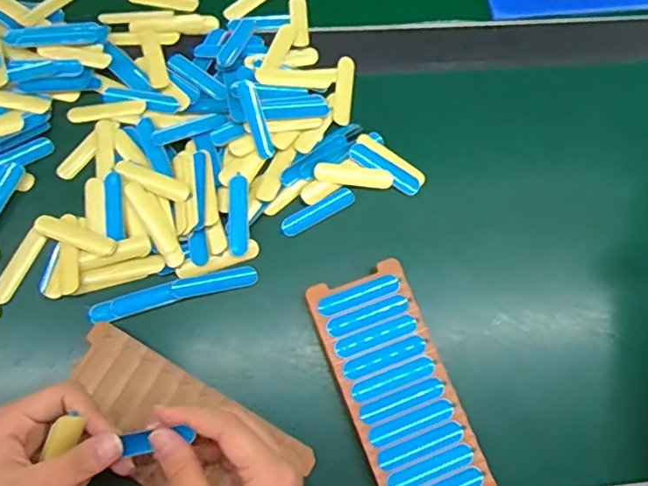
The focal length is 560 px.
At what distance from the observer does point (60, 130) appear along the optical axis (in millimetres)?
432

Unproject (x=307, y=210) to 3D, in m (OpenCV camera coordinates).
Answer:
(-0.013, -0.025, 0.434)

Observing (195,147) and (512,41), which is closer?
(195,147)

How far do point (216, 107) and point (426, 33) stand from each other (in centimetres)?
19.8

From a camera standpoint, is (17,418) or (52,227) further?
(52,227)

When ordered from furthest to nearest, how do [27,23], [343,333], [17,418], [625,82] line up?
[625,82], [27,23], [343,333], [17,418]

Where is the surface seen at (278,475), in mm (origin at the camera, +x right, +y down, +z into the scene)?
(-24, 120, 286)

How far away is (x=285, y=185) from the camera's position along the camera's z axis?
43.2 cm

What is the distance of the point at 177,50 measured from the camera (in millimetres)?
461

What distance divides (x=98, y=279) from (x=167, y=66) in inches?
7.20

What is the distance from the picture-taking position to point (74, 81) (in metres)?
0.44

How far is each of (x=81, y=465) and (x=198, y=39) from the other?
0.34 m

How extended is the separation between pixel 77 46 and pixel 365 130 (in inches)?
9.60

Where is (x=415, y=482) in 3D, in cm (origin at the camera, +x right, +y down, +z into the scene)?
(6.1, 16.0, 37.5)

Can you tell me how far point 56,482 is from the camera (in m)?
0.29

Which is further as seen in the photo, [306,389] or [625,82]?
[625,82]

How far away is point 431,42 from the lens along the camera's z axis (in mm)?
490

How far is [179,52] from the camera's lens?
1.510ft

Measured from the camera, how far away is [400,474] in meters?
0.38

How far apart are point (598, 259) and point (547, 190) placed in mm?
70

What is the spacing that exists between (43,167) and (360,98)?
261 millimetres

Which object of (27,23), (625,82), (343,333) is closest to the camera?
(343,333)

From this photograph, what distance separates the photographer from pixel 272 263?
422mm
